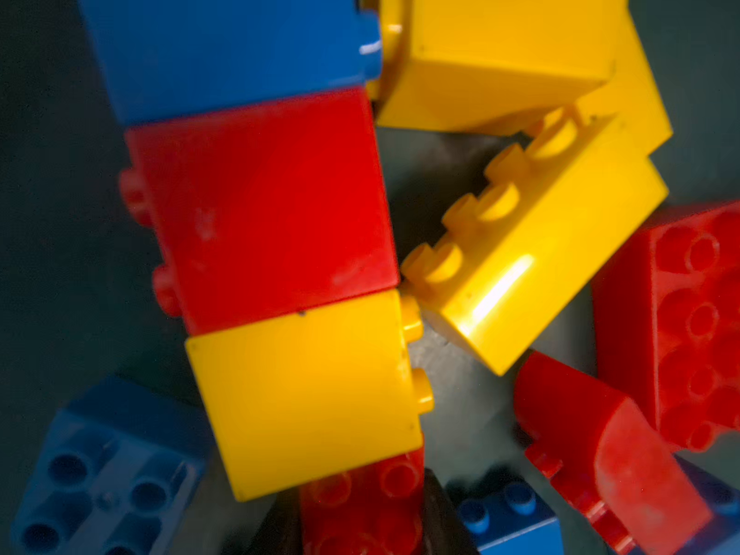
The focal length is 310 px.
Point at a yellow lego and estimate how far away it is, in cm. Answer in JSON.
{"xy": [314, 391], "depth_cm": 6.2}
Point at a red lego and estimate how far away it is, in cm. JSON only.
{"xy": [255, 186], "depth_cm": 5.3}
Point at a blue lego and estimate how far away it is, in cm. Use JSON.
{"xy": [129, 444], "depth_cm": 7.1}
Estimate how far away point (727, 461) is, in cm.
12.7
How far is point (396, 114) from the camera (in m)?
0.071
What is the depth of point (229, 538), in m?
0.100
